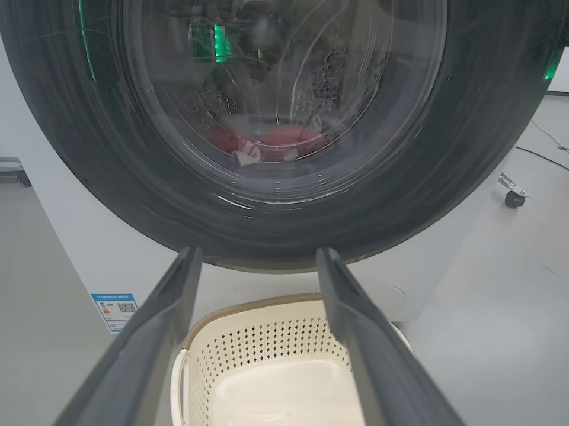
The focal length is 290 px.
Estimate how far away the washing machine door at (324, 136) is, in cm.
27.2
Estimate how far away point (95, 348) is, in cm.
49.2
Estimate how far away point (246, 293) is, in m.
0.44
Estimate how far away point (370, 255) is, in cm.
35.5
